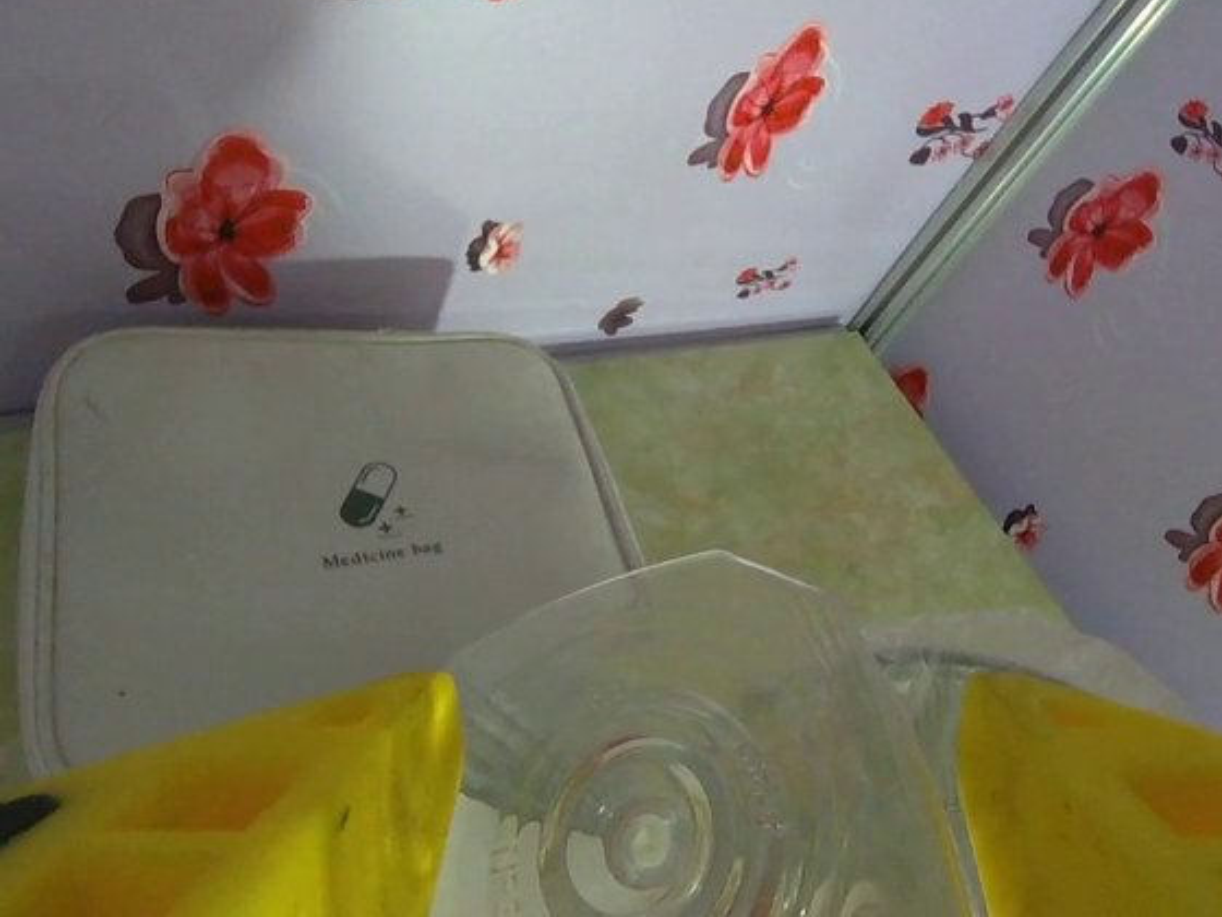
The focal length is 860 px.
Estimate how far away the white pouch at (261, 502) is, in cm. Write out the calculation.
Real size ~ 25.9 cm
Endpoints: (21, 569), (581, 414)
Size in pixels = sqrt((581 - 21)**2 + (569 - 414)**2) = 581 px
Depth = focal length * real size / size in pixels = 860 * 25.9 / 581 = 38.3 cm
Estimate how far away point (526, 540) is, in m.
0.426
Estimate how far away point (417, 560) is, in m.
0.393
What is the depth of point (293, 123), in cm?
41.5
